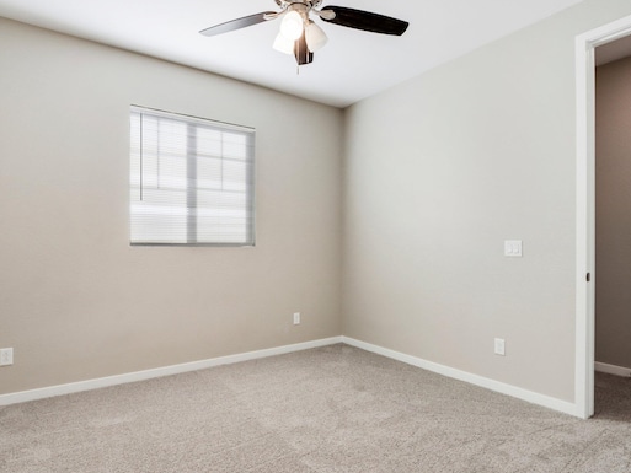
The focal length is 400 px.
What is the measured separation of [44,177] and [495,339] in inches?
140

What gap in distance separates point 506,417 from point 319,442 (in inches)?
49.5

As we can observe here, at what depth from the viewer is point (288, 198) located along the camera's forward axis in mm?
4199

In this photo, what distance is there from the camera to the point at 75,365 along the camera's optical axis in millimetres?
2927

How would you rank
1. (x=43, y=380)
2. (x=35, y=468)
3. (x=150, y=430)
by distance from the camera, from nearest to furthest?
(x=35, y=468) → (x=150, y=430) → (x=43, y=380)

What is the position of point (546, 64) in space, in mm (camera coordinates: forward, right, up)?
(2894, 1591, 1188)

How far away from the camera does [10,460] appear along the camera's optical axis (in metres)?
1.96

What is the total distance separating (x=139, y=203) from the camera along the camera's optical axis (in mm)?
3252

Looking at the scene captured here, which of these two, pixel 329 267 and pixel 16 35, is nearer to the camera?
pixel 16 35

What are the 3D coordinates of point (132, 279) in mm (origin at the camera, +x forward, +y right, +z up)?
(3191, -1483, -348)

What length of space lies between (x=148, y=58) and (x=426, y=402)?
344cm

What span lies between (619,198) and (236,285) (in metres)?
3.47

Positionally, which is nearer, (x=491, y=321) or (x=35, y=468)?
(x=35, y=468)

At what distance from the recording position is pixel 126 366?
10.4 feet

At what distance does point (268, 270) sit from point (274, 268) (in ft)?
0.25

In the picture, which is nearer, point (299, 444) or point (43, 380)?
point (299, 444)

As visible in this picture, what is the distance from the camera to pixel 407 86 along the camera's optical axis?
389 centimetres

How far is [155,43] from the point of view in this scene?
309 centimetres

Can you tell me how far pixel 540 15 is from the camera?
286 centimetres

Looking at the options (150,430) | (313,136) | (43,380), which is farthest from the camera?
(313,136)

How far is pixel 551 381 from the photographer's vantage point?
282cm

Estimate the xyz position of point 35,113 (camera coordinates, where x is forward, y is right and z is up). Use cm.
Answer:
(280, -200, 88)

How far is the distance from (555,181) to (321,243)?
90.8 inches
